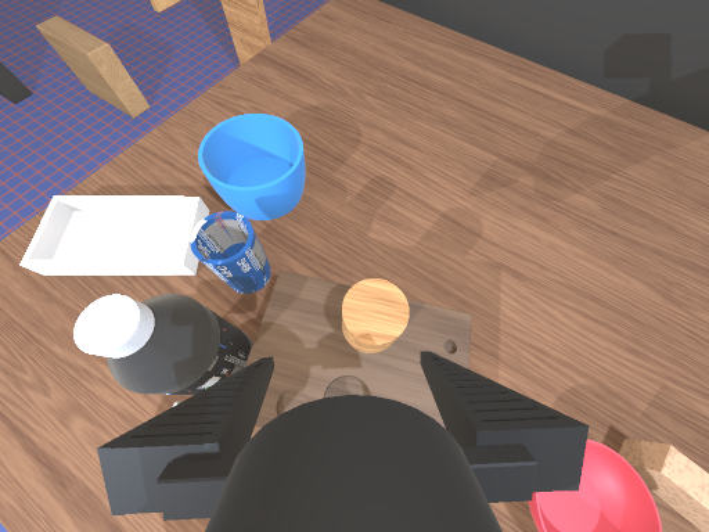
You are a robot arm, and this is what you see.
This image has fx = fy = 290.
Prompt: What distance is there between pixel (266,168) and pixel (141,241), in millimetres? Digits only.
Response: 166

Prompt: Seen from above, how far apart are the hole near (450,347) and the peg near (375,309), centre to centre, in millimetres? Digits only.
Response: 69

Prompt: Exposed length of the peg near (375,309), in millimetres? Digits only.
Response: 45

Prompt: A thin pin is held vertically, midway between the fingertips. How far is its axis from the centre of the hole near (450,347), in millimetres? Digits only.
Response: 90

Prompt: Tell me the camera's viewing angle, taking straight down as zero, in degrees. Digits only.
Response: 24

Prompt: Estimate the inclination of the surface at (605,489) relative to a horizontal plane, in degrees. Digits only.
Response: 38

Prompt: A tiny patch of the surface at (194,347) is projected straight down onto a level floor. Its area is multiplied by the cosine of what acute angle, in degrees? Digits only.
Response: 59

